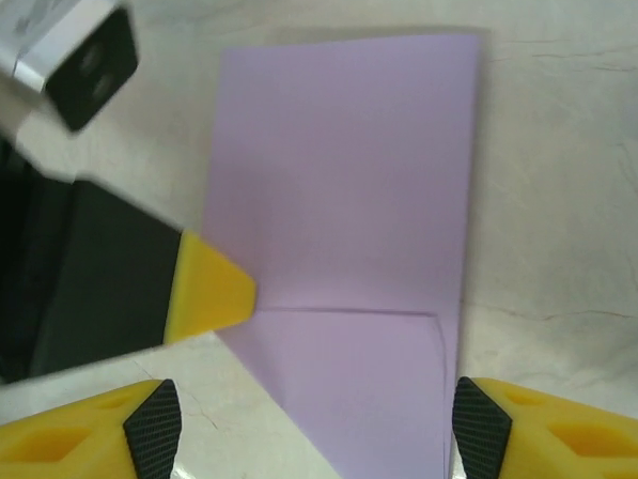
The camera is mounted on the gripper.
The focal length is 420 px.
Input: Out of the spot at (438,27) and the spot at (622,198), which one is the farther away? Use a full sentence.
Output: Between the spot at (438,27) and the spot at (622,198), the more distant from the lens is the spot at (438,27).
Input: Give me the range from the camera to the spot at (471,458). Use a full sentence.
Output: The spot at (471,458) sits 85 mm from the camera.
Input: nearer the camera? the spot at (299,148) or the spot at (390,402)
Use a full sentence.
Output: Measured from the camera, the closer of the spot at (299,148) and the spot at (390,402) is the spot at (390,402).
